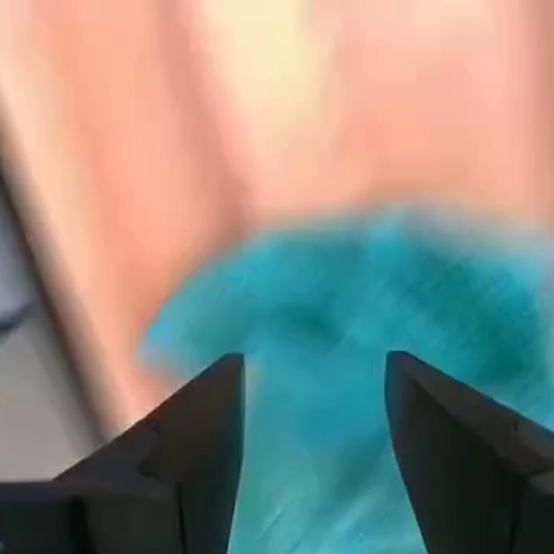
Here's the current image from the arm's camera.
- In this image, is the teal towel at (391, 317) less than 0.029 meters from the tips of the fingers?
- no
